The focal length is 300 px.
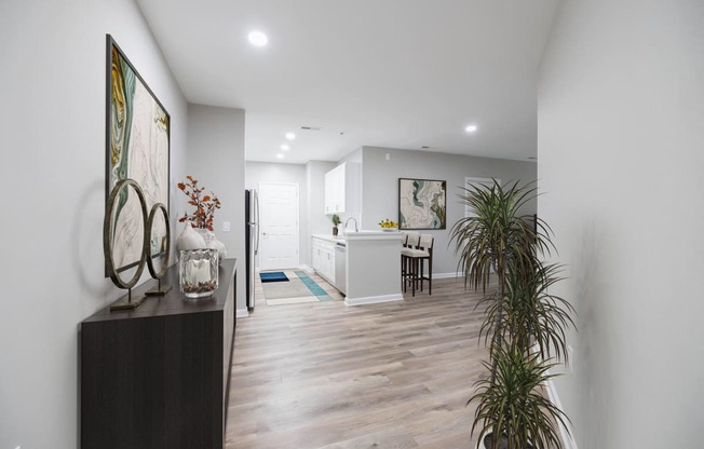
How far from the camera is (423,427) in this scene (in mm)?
1897

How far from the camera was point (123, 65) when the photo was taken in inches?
64.7

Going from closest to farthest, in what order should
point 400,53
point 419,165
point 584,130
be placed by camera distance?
point 584,130, point 400,53, point 419,165

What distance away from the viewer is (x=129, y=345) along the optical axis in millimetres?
1229

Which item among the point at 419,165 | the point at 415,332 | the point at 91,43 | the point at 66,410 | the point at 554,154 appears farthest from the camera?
the point at 419,165

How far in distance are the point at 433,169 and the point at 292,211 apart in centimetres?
365

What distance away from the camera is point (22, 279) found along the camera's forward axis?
92 centimetres

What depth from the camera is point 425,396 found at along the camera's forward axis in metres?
2.24

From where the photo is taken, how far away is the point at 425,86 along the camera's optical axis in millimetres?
3295

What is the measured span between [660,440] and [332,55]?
9.77 ft

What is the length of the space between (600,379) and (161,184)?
9.96ft

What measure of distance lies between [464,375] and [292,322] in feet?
6.96

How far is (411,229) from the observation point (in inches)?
255

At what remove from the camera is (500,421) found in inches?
47.4

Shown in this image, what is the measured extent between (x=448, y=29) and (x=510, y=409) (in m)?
2.45

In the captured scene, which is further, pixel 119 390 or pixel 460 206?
pixel 460 206

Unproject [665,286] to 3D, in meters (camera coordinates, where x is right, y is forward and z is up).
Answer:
(1.05, 1.02, -0.21)

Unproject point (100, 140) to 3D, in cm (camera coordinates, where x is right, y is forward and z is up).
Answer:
(-116, 141, 39)

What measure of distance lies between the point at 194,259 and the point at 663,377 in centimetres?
196

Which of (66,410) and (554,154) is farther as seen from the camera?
(554,154)

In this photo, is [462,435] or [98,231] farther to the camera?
[462,435]

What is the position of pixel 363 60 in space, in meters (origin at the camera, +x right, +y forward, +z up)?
(0.10, 2.74, 1.47)

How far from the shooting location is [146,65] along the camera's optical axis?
211 centimetres
